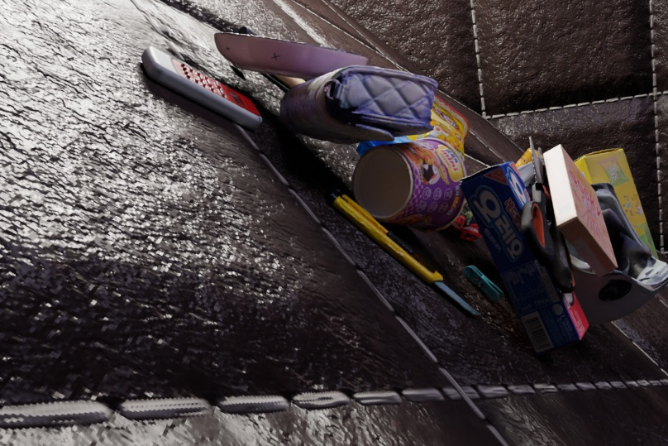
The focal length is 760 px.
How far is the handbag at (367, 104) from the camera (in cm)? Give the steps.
Opposite edges: (280, 104), (433, 104)
True size across the line of sight ≈ 17.2 cm
Size in pixels = 433 - 280 = 153 px
Depth = focal length * true size / size in pixels = 760 * 17.2 / 153 = 85.4 cm
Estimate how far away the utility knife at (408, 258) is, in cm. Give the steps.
Opposite edges: (332, 194), (476, 316)
True size across the line of sight ≈ 19.5 cm
Size in pixels = sqrt((476 - 332)^2 + (316 - 194)^2) = 189 px
Depth = focal length * true size / size in pixels = 760 * 19.5 / 189 = 78.4 cm
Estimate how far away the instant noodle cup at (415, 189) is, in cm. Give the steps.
Opposite edges: (351, 177), (465, 176)
True size across the line of sight ≈ 12.8 cm
Size in pixels = sqrt((465 - 351)^2 + (177 - 176)^2) = 114 px
Depth = focal length * true size / size in pixels = 760 * 12.8 / 114 = 85.3 cm
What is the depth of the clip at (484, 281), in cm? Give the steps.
Opposite edges: (465, 266), (501, 300)
True size across the line of sight ≈ 5.8 cm
Size in pixels = sqrt((501 - 465)^2 + (300 - 266)^2) = 50 px
Depth = focal length * true size / size in pixels = 760 * 5.8 / 50 = 88.2 cm
